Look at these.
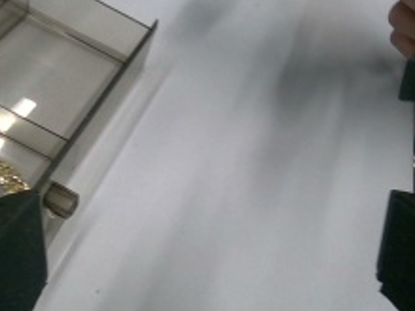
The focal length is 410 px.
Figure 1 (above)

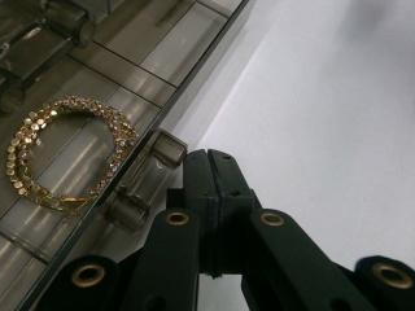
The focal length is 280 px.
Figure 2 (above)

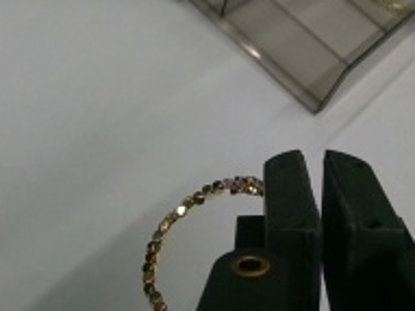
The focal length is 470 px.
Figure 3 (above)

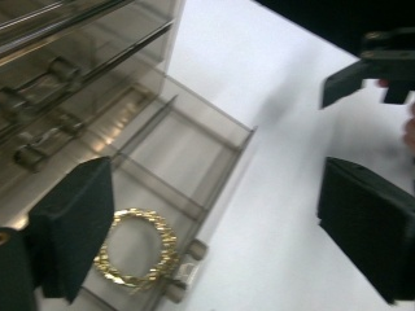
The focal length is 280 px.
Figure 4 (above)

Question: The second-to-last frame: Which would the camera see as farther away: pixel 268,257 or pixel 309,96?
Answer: pixel 309,96

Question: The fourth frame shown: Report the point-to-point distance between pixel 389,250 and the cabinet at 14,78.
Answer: about 4.9 inches

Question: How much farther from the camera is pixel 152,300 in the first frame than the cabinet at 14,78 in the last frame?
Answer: 2.3 inches

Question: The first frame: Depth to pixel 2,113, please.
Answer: about 6.9 inches

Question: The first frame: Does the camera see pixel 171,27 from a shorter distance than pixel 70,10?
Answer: no

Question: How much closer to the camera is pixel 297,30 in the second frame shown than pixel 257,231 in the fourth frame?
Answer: 1.1 inches

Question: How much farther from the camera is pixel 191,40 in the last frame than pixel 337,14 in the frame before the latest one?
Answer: 2.2 inches

